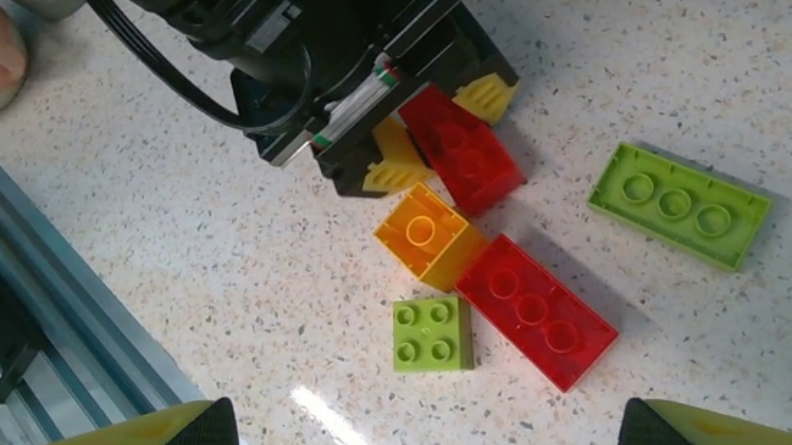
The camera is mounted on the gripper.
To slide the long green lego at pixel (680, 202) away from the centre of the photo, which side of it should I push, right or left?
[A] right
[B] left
B
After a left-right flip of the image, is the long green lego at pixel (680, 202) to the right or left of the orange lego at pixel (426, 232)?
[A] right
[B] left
B
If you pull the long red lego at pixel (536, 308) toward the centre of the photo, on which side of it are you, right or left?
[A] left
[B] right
A
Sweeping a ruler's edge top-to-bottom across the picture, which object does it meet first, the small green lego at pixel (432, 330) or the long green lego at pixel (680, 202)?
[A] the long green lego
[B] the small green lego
A
